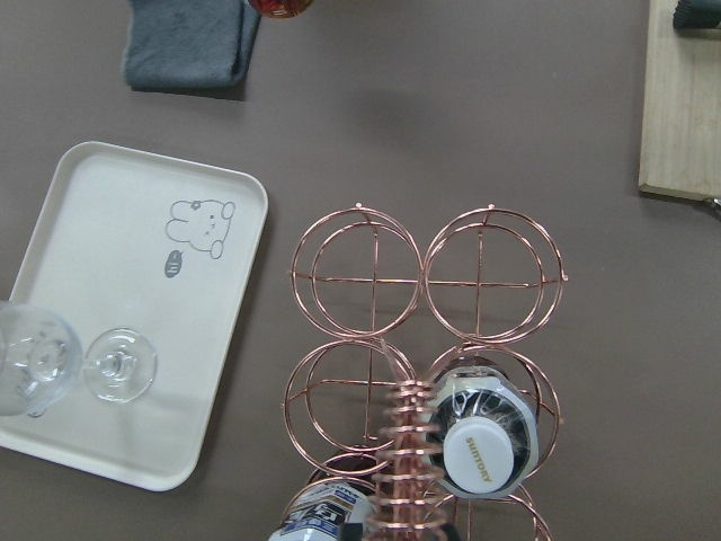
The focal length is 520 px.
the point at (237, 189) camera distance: 52.8 cm
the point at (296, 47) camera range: 55.7 cm
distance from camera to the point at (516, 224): 50.7 cm
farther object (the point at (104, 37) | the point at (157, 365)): the point at (104, 37)
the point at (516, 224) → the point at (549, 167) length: 6.8 cm
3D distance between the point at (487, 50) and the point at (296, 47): 20.0 cm
